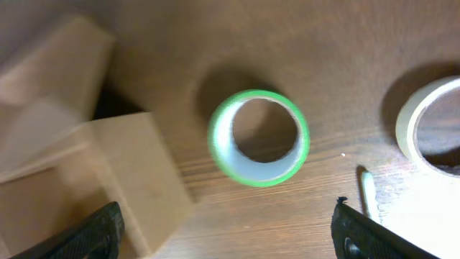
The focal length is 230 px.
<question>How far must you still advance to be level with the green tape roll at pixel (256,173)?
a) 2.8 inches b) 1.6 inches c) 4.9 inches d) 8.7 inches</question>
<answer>c</answer>
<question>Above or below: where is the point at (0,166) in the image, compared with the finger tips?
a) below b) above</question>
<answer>b</answer>
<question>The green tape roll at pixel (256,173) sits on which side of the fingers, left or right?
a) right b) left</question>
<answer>a</answer>
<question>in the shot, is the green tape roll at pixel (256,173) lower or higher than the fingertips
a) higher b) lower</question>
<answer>a</answer>
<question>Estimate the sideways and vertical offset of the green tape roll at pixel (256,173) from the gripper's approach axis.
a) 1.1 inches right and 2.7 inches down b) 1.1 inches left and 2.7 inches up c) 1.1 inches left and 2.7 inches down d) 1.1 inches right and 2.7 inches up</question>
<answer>a</answer>
